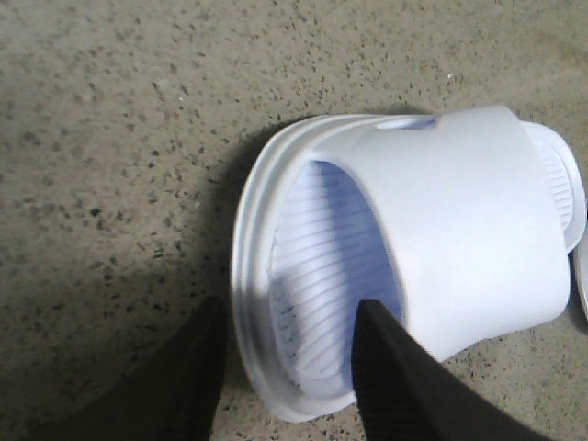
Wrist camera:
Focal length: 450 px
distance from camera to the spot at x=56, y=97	0.127 m
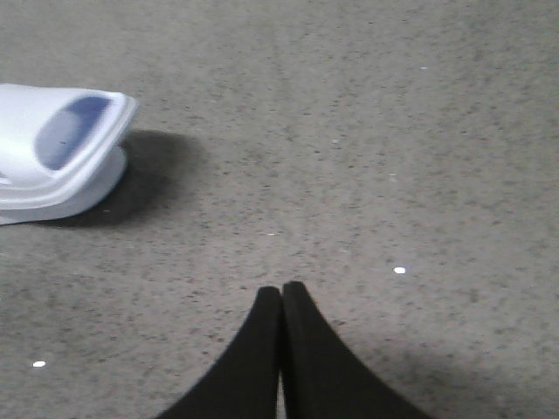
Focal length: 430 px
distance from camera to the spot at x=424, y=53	0.365 m
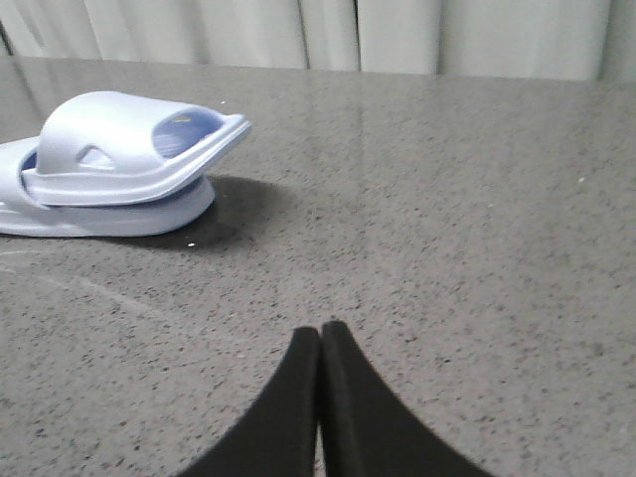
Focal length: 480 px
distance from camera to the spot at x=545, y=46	0.507 m
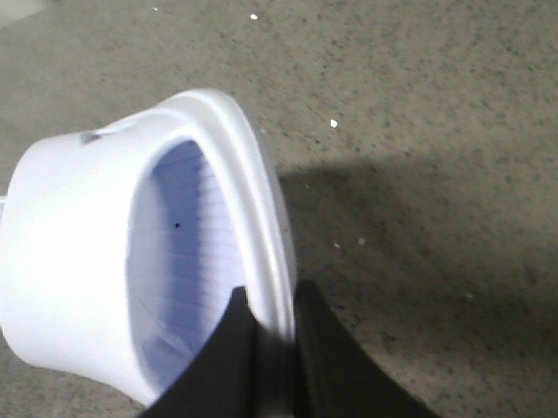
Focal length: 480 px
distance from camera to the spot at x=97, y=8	0.557 m
